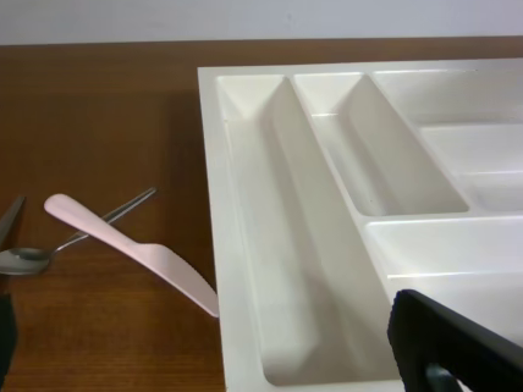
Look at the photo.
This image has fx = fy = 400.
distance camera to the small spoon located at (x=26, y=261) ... 28 cm
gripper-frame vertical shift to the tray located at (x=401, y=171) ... Down: 7 cm
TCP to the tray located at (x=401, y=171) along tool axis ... 23 cm
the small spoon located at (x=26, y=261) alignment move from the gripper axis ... Left: 13 cm and down: 11 cm
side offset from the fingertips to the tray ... Right: 17 cm
